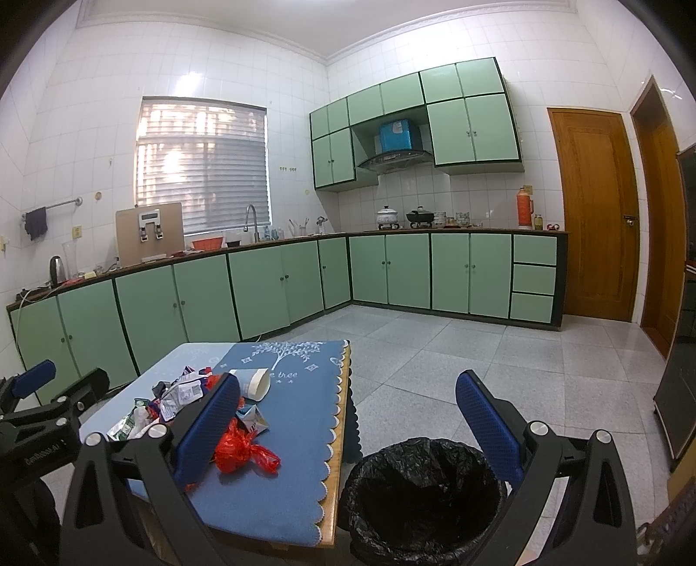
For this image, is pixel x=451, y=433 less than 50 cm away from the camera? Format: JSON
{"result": false}
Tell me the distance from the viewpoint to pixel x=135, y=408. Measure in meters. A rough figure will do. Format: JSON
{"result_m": 0.34}
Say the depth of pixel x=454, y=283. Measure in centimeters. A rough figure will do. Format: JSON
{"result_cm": 219}
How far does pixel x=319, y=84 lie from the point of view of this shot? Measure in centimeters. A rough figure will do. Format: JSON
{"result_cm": 291}
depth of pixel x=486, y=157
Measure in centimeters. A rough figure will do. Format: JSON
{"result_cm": 180}
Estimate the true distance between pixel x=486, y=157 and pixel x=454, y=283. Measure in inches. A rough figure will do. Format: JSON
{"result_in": 45}
